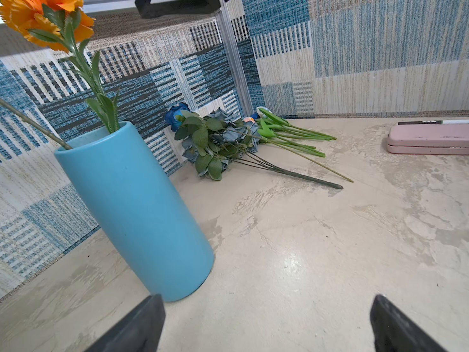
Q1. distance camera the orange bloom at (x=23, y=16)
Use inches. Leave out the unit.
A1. 7.9

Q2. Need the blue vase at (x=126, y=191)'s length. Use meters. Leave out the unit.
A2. 0.223

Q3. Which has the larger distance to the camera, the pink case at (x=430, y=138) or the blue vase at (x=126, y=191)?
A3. pink case

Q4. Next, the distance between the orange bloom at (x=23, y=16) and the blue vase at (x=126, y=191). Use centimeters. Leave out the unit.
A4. 17.9

